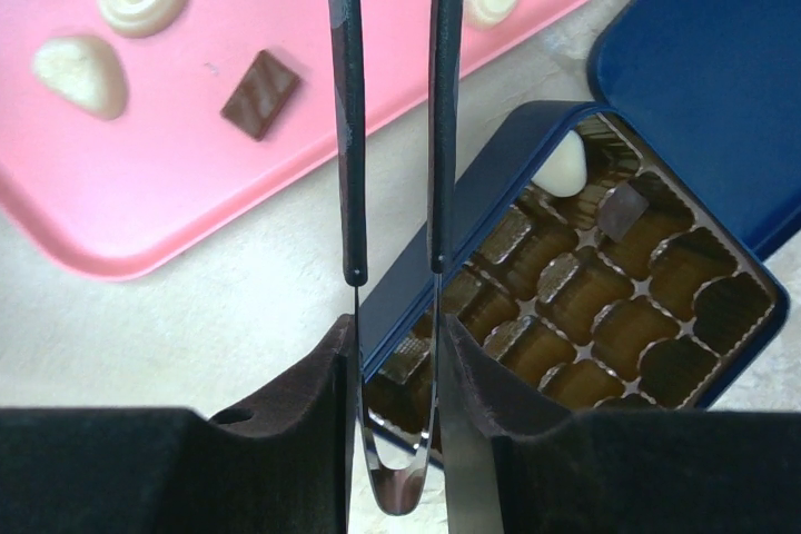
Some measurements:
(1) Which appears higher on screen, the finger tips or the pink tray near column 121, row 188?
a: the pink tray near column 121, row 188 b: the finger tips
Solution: a
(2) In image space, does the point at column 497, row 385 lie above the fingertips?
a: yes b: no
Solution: b
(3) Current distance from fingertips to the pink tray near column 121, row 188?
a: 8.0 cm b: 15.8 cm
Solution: b
